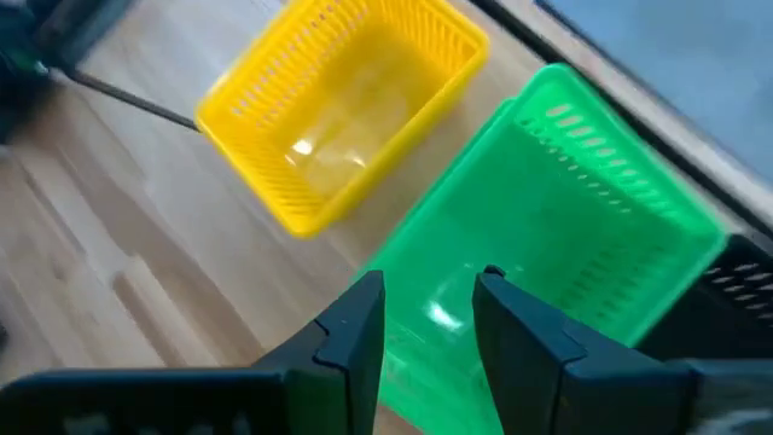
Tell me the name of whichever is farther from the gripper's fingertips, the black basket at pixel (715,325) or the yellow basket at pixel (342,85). The yellow basket.
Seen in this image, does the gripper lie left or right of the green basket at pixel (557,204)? Left.
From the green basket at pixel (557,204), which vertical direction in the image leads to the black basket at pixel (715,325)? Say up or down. Down.
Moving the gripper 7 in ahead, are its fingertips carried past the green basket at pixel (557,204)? Yes.
